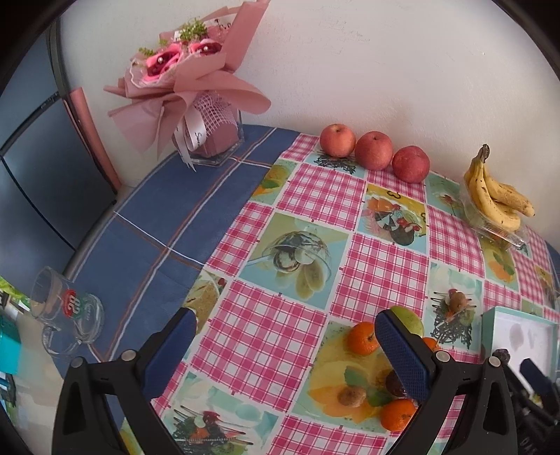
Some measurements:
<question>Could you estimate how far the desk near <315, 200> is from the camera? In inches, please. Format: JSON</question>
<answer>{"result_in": 12.6}</answer>
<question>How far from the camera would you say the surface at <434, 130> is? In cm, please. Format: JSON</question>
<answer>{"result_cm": 31.0}</answer>
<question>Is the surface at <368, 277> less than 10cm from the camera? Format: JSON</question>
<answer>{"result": false}</answer>
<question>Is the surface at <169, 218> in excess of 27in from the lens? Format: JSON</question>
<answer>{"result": false}</answer>
